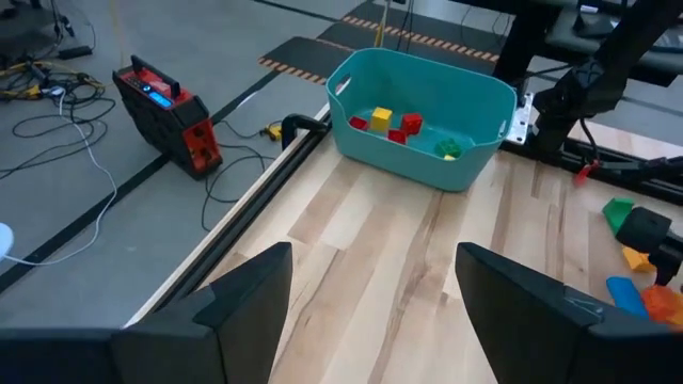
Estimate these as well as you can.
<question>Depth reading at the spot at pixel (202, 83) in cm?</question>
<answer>226</answer>
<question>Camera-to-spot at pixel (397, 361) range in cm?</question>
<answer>38</answer>
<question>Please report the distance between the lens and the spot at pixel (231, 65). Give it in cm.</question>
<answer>243</answer>
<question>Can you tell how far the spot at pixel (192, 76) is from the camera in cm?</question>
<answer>231</answer>
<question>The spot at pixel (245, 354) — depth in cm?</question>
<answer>7</answer>
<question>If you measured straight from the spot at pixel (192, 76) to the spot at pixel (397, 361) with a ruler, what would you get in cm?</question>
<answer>242</answer>
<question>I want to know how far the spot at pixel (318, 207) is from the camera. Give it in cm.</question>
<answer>52</answer>
